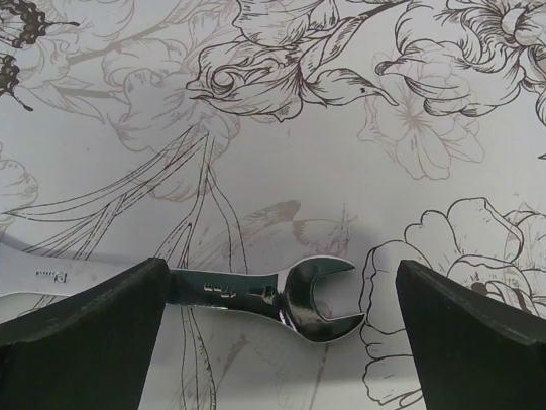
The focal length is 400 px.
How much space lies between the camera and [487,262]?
0.532ft

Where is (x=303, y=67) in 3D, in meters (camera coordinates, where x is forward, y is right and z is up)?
(0.182, 0.014, 0.063)

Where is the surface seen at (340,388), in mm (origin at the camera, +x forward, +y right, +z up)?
(154, 27, -73)

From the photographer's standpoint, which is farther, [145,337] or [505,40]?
[505,40]

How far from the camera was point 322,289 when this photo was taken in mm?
162

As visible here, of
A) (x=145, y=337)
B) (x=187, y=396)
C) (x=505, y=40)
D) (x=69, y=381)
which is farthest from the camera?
(x=505, y=40)

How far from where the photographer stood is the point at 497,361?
0.076 meters

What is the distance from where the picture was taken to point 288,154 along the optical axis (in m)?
0.174

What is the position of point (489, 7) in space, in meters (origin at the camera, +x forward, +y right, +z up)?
(0.186, 0.103, 0.093)

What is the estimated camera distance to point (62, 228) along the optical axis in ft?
0.559

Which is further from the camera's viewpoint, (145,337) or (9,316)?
(9,316)

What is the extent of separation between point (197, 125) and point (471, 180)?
0.123 meters

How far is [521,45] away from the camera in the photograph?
0.596ft

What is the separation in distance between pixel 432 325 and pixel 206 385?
9.3 centimetres

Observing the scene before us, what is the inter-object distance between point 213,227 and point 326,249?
49 millimetres

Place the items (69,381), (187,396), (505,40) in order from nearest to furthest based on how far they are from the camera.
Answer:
(69,381), (187,396), (505,40)

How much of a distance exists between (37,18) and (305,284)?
0.573 feet

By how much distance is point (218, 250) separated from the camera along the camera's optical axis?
166 millimetres

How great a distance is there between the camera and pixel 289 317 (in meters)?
0.153

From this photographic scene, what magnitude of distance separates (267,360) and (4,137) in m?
0.151

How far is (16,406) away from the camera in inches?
2.68

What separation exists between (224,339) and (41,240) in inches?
3.49

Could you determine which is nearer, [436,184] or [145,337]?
[145,337]
